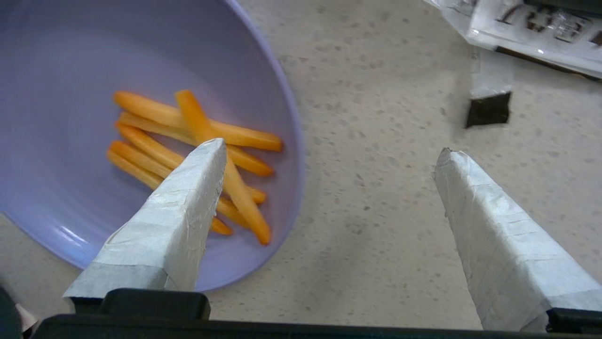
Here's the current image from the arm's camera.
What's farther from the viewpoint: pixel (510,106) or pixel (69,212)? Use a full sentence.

Of the pair pixel (510,106) and pixel (69,212), the one farther out is pixel (69,212).

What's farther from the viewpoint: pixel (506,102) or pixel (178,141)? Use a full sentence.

Of the pair pixel (506,102) and pixel (178,141), the one farther out is pixel (178,141).

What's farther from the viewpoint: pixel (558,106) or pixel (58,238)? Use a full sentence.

Of the pair pixel (558,106) and pixel (58,238), the one farther out is pixel (58,238).

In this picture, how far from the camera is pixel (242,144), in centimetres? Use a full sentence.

Along the camera's viewing axis, pixel (242,144) is 16.7 cm out.

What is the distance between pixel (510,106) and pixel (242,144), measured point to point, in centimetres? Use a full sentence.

Between pixel (510,106) and pixel (242,144), the distance is 13.5 cm.

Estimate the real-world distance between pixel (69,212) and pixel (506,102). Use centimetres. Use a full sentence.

The distance from pixel (69,212) to pixel (506,102) is 26.9 cm.

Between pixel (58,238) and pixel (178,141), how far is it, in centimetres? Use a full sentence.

Pixel (58,238) lies at a distance from pixel (178,141) of about 11.1 cm.

